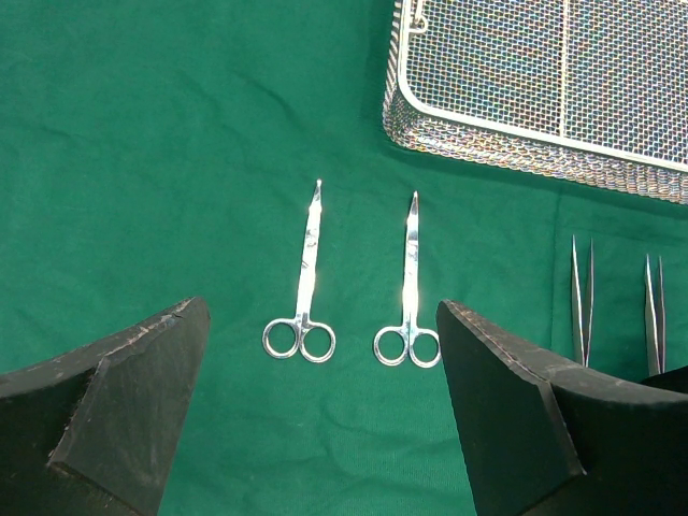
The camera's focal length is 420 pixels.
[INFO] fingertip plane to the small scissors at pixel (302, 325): 80 millimeters
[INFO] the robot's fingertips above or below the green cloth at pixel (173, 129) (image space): below
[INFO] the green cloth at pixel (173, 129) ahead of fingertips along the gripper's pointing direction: 203 millimeters
